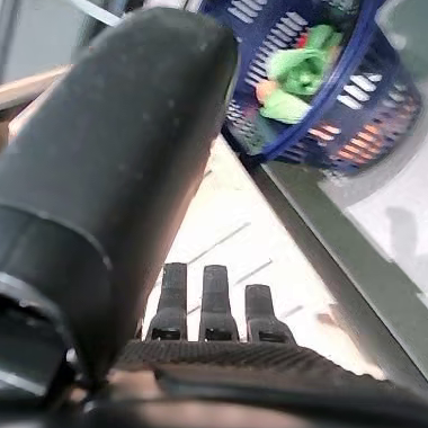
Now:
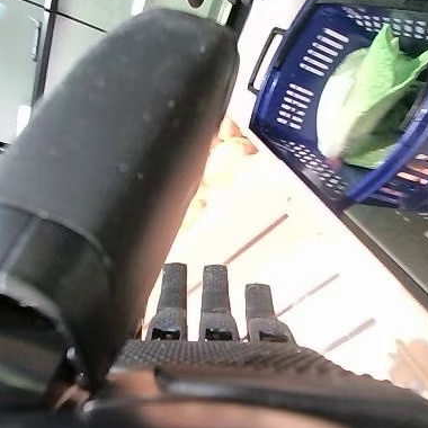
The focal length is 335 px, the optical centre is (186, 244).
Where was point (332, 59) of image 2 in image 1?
[259, 7]
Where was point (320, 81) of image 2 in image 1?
[246, 28]
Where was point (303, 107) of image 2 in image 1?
hidden
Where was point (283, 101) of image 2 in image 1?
hidden
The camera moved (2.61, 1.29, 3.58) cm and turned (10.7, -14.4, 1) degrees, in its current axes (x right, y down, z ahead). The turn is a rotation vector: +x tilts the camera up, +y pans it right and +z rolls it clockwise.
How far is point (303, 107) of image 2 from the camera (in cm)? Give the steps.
Same point in image 1: hidden, so can't triangulate
Depth ≈ 68.7 cm
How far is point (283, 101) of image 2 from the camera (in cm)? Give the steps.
Same point in image 1: hidden, so can't triangulate
Depth ≈ 68.6 cm
